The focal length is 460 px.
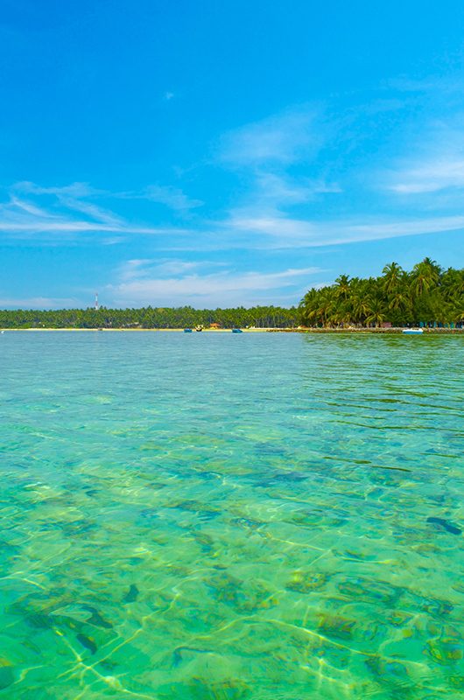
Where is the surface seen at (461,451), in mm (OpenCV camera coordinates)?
(5132, 2278, 10305)

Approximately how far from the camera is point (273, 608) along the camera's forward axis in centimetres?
464

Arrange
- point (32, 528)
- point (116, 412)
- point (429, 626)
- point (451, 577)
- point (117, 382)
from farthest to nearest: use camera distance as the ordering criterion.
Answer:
point (117, 382) > point (116, 412) > point (32, 528) > point (451, 577) > point (429, 626)

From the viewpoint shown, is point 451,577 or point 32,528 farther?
point 32,528

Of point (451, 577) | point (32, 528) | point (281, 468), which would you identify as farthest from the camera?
point (281, 468)

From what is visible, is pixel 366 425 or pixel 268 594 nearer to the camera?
pixel 268 594

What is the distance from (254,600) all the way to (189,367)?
30826 millimetres

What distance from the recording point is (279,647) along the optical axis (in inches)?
160

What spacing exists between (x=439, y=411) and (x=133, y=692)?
1400cm

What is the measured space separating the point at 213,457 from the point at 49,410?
8.31 m

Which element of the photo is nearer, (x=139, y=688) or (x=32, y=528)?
(x=139, y=688)

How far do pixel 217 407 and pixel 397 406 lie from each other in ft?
21.1

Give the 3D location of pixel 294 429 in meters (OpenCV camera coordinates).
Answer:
(1.74, 2.20, 12.80)

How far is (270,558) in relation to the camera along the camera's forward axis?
5648mm

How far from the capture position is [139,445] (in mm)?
11156

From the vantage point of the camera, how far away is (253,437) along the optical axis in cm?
1193

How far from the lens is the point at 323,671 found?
12.5 ft

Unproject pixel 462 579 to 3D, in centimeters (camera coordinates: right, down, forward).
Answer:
(257, 256, 513)

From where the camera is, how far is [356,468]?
30.1 feet

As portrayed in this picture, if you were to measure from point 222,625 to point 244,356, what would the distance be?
4457 cm

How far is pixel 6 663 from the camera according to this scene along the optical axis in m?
3.94

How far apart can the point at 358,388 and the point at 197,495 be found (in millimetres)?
14926

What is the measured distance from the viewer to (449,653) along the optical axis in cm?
398
